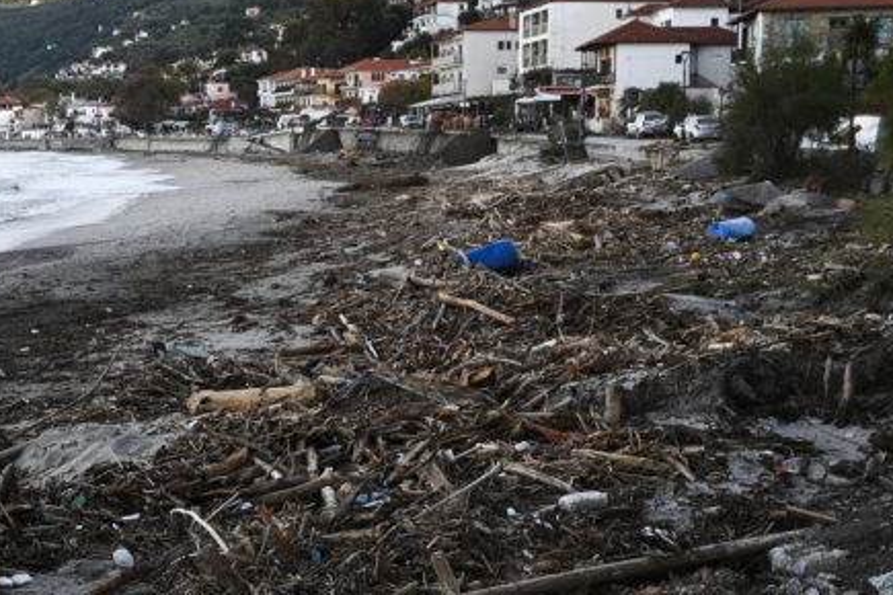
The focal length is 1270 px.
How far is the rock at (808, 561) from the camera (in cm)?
570.7
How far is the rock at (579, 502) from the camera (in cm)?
677.7
